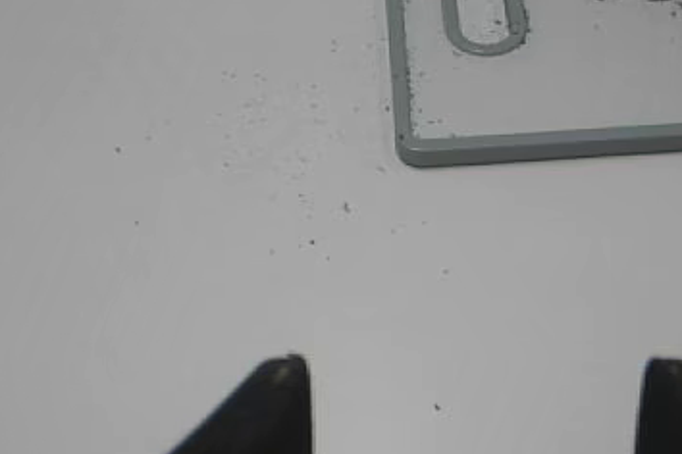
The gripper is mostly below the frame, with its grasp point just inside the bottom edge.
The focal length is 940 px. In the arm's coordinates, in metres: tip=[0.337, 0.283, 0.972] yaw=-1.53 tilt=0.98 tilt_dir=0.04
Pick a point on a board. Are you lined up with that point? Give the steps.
Board: pixel (578, 52)
Spot straight below the gripper: below the picture
Offset right in the picture ≈ 0.055 m
Offset up in the picture ≈ 0.269 m
Picture right, in the arm's axes = (cos(yaw), sin(yaw)) = (cos(-1.53), sin(-1.53)) = (0.041, -0.999)
Picture up, in the arm's axes = (-sin(yaw), cos(yaw)) = (0.999, 0.041)
Move = offset right × picture right + offset up × picture up = 0.055 × (0.041, -0.999) + 0.269 × (0.999, 0.041) = (0.271, -0.044) m
Target = tip + move = (0.337, 0.283) + (0.271, -0.044) = (0.608, 0.239) m
Length of the move = √(0.271² + (-0.044)²) = 0.275 m
Lined up (within 0.02 m)? 0.275 ≥ 0.02, so no
